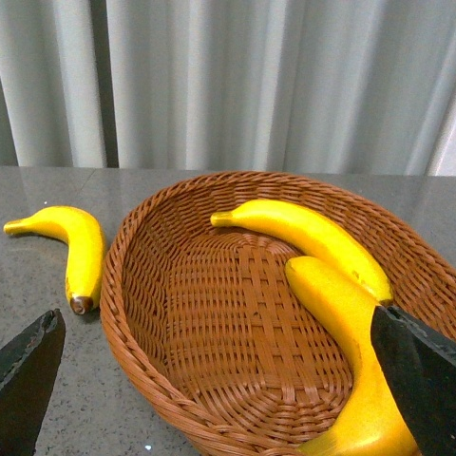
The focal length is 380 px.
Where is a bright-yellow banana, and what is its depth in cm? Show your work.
Position in the image: (295, 223)
Endpoints: (238, 206), (384, 273)
Apparent size = √((384 - 238)² + (273 - 206)²) = 161 px
Real size ≈ 15.7 cm
Distance from the camera = focal length × real size / apparent size = 380 × 15.7 / 161 = 37.1 cm
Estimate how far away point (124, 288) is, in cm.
27.6
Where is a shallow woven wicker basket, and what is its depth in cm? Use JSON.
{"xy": [209, 332], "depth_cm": 29.7}
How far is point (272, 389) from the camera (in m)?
0.253
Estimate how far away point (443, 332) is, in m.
0.263
